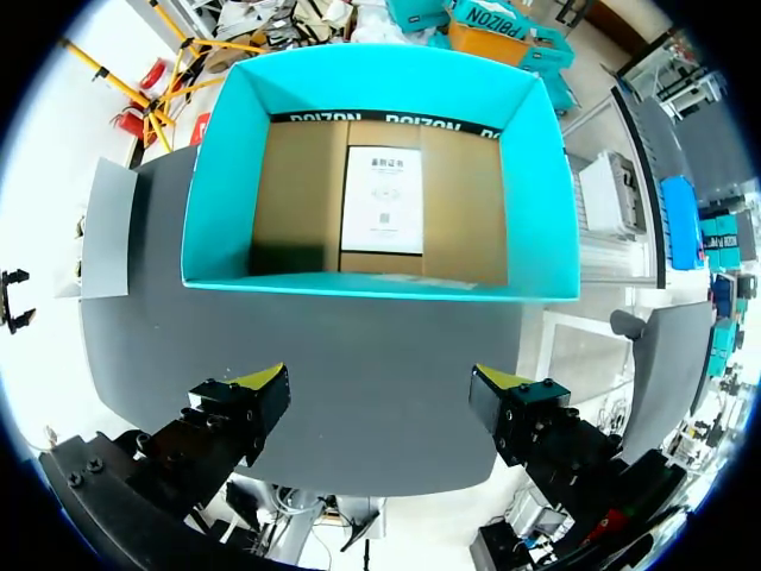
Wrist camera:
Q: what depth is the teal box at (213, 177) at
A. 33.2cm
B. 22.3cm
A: B
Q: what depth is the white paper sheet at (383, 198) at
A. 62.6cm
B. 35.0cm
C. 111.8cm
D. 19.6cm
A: B
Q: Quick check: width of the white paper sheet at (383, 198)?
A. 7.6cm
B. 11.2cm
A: B
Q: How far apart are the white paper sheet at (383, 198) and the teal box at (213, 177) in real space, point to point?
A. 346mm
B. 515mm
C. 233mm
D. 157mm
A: C
